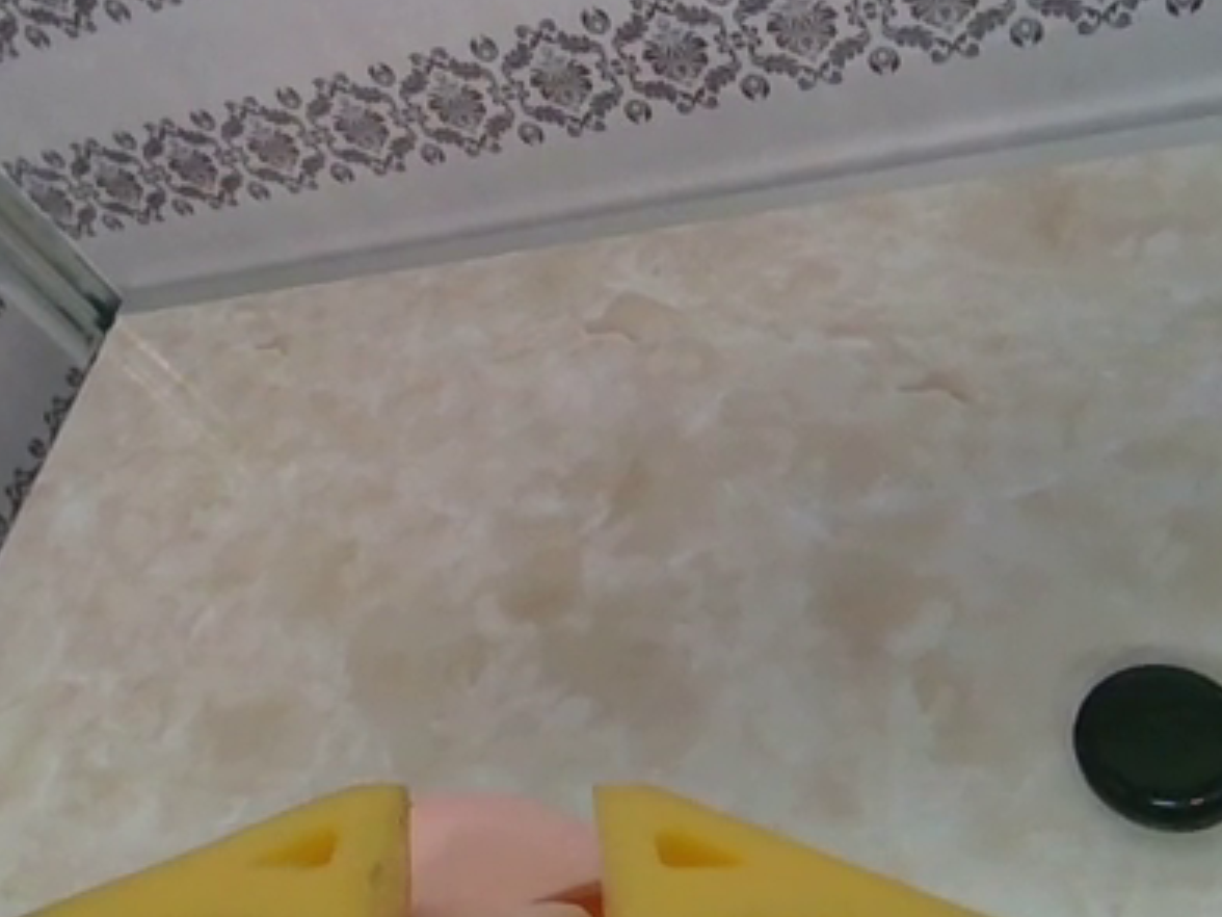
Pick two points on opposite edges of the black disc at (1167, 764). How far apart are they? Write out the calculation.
Actual size ≈ 4.7 cm
Opposite edges: (1167, 665), (1167, 828)
Size in the image = 828 - 665 = 163 px
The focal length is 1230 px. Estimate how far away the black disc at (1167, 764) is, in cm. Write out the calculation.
Distance = focal length × actual size / size in the image = 1230 × 4.7 / 163 = 35.5 cm
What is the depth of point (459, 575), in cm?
53.6
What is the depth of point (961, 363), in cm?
48.7
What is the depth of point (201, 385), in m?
0.707
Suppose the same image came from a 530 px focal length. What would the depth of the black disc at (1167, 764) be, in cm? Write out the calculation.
Distance = focal length × actual size / size in the image = 530 × 4.7 / 163 = 15.3 cm
